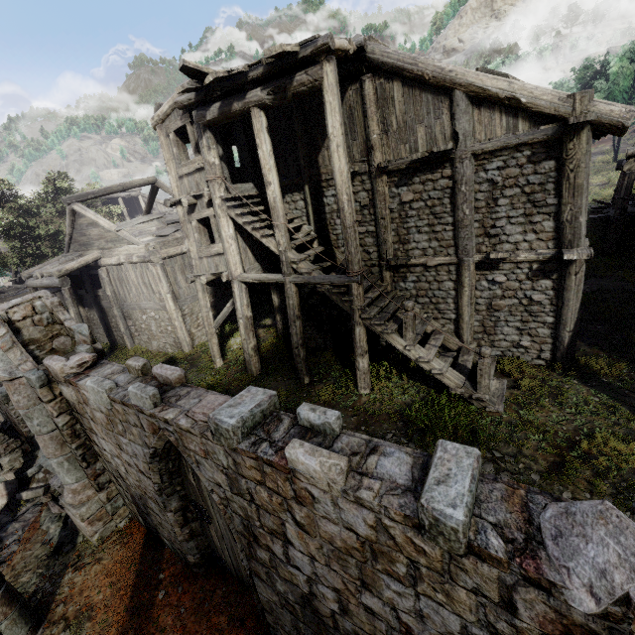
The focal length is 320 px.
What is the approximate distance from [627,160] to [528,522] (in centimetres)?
1797

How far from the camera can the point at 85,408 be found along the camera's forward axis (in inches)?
243

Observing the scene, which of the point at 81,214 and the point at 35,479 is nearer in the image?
the point at 35,479

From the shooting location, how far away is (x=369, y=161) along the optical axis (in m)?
9.71

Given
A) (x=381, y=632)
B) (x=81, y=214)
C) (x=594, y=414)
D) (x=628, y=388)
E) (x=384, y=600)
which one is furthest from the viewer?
(x=81, y=214)

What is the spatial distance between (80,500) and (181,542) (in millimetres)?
3076

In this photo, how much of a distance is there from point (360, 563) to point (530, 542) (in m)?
1.69

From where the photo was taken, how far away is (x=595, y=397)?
26.0 feet

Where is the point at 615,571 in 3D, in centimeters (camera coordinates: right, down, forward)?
(180, 154, 192)

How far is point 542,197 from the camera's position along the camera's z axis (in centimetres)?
797

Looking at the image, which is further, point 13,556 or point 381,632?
point 13,556

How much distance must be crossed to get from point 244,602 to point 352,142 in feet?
37.9

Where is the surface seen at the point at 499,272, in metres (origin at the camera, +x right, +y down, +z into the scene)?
(5.17, -1.28, 9.02)

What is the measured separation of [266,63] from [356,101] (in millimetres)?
2949

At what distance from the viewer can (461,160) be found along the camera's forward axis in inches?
331

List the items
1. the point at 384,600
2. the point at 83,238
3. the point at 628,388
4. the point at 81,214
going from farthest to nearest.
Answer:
the point at 83,238
the point at 81,214
the point at 628,388
the point at 384,600

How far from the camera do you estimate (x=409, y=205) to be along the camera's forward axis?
31.7ft

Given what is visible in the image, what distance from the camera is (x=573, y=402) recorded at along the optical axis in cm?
793

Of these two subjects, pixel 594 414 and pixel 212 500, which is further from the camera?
pixel 594 414

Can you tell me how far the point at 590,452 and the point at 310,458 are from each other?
6.98 metres

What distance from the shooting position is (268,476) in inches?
141

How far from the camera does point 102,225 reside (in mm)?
15508

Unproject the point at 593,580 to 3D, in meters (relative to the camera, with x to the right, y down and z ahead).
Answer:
(1.71, 1.63, 1.97)
